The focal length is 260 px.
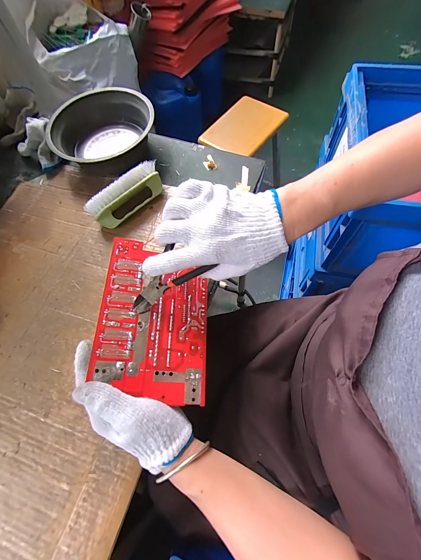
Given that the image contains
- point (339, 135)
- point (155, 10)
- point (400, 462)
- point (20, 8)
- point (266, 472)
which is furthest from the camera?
point (155, 10)

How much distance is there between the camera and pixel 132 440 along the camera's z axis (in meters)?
0.249

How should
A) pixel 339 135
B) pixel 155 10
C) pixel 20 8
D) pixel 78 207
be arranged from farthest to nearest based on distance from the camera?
pixel 155 10 > pixel 20 8 > pixel 339 135 > pixel 78 207

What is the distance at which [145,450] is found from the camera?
25.6cm

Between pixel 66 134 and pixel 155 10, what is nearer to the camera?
pixel 66 134

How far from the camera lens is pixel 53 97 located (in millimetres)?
728

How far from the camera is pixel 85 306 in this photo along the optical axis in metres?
0.388

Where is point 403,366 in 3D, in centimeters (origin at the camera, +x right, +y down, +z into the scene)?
(13.8, 6.2, 18.9)

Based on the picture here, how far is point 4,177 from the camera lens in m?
0.504

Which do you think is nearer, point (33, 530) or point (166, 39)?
point (33, 530)

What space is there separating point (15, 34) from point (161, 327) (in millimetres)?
797

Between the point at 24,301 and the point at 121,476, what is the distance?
27.7cm

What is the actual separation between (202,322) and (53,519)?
26.4 centimetres

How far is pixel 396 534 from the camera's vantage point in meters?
0.159

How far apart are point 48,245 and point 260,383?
41.7 cm

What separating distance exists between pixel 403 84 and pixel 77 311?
753 mm

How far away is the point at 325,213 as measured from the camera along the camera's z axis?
0.873ft

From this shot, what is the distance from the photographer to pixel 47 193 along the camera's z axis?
481mm

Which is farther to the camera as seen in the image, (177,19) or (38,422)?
(177,19)

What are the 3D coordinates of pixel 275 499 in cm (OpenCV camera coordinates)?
(6.5, 21.9, 26.3)

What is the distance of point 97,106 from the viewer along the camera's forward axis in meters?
0.512

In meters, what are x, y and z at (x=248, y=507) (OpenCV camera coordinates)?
(0.036, 0.215, 0.248)

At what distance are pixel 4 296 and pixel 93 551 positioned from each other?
0.345 metres
